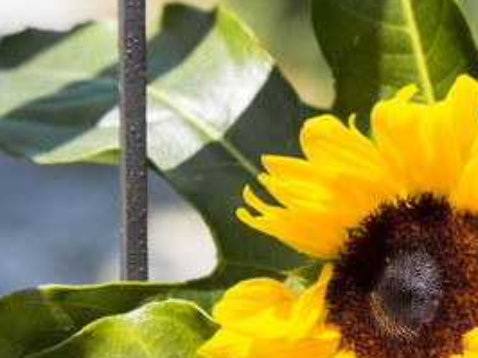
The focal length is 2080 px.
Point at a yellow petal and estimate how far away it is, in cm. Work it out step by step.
Position in the image: (268, 353)
Opposite edges: (200, 351), (333, 353)
Apparent span = √((333 − 200)² + (353 − 351)²) = 133 px
Real span ≈ 3.9 cm
Distance = focal length × real span ÷ apparent span = 2080 × 3.9 ÷ 133 = 61.0 cm
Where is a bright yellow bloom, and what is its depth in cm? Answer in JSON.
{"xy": [417, 295], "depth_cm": 61.8}
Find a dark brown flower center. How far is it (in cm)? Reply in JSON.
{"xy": [412, 286], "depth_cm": 62.2}
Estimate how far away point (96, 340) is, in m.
0.635
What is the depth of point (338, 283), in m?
0.627
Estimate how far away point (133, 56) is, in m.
0.673
